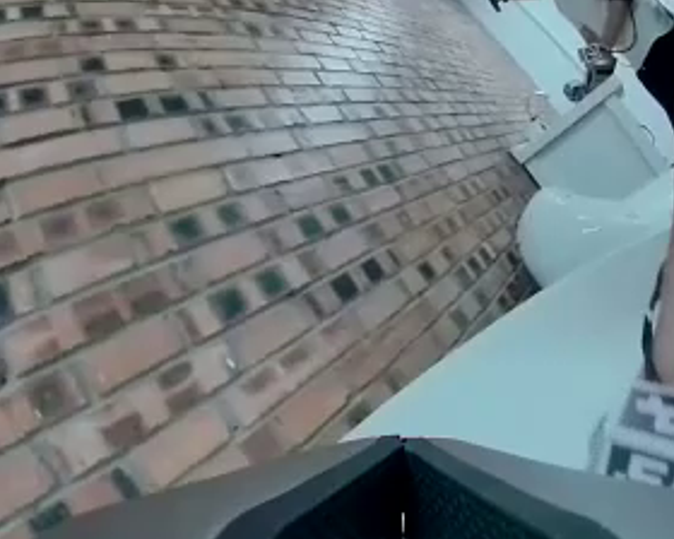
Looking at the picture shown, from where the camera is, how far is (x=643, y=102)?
6.015 ft

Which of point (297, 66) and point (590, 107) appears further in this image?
point (590, 107)

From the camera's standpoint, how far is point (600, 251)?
69.4cm

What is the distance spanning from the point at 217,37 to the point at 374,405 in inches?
31.72

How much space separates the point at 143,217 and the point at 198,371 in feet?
0.719

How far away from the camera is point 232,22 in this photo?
2.500 feet

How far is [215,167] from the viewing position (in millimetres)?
569

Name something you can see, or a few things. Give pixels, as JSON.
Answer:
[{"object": "person", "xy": [574, 1]}]

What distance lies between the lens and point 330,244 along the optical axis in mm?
623

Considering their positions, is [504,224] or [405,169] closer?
[405,169]

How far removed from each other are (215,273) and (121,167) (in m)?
0.209

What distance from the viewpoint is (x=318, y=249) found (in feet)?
1.993

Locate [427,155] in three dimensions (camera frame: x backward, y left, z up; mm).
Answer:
(-933, -241, 310)

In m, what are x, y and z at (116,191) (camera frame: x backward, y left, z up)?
(-0.468, 0.307, 0.104)

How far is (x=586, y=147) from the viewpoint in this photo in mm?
1119

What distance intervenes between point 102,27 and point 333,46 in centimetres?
62.0

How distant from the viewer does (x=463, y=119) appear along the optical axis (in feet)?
3.940

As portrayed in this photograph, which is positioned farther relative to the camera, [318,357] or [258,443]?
[318,357]
